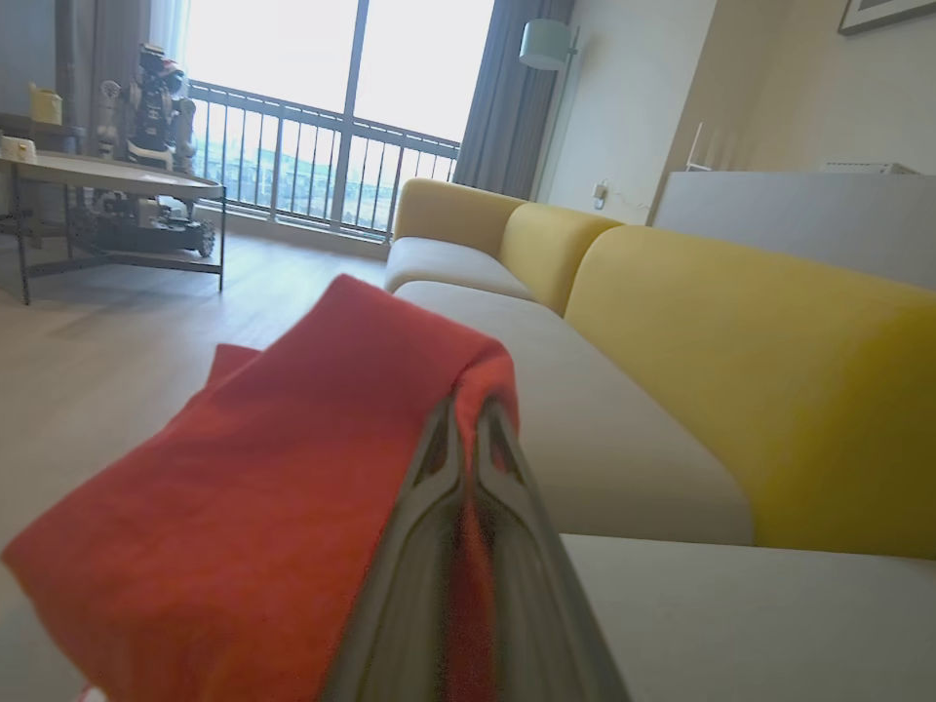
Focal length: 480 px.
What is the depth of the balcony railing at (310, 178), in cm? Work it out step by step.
Actual size ≈ 84.8 cm
Edges: (301, 223), (326, 110)
Size in pixels = √((326 - 301)² + (223 - 110)²) = 116 px
Distance = focal length · actual size / size in pixels = 480 · 84.8 / 116 = 350.9 cm
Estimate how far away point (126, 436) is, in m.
1.065
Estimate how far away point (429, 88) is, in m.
3.529
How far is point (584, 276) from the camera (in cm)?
159.5
